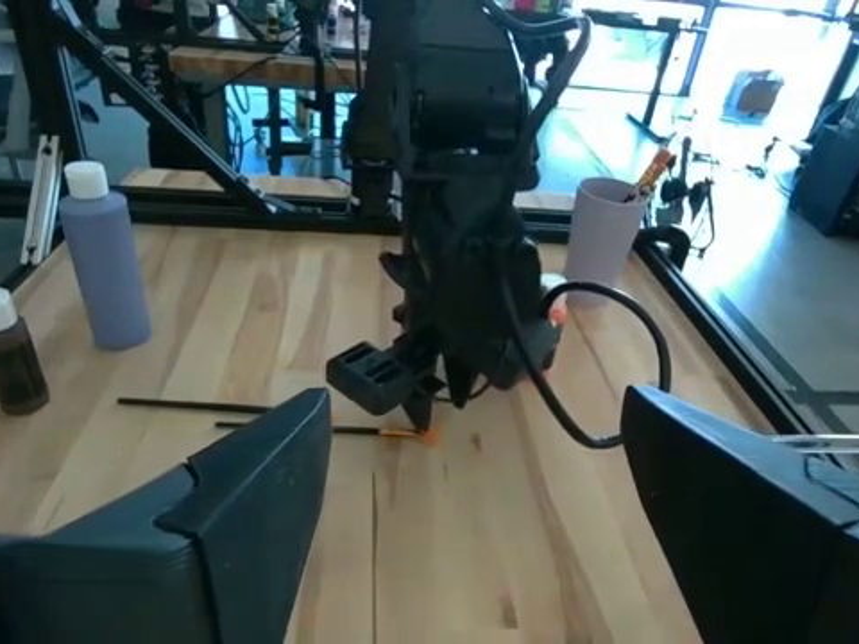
1. How far is the brush displaced sideways from the gripper fingers?
A) left 8.1 inches B) right 8.1 inches
A
2. Is the gripper going to be short of the brush even after moving 8 inches in the direction it points?
A) No B) Yes
B
